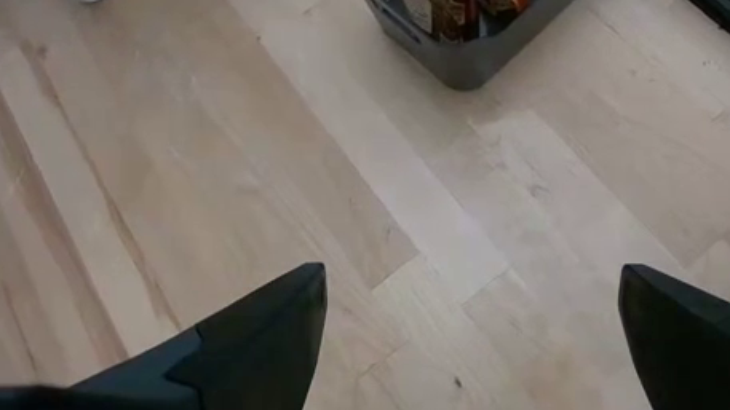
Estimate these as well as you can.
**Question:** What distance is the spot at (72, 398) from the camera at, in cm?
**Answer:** 4.3 cm

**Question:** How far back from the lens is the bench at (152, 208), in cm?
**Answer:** 46.8 cm

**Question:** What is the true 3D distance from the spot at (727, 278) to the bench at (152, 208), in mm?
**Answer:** 455 mm

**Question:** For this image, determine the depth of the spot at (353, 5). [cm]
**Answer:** 47.3 cm

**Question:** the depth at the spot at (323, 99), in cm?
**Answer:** 45.4 cm

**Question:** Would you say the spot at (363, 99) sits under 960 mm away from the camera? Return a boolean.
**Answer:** True

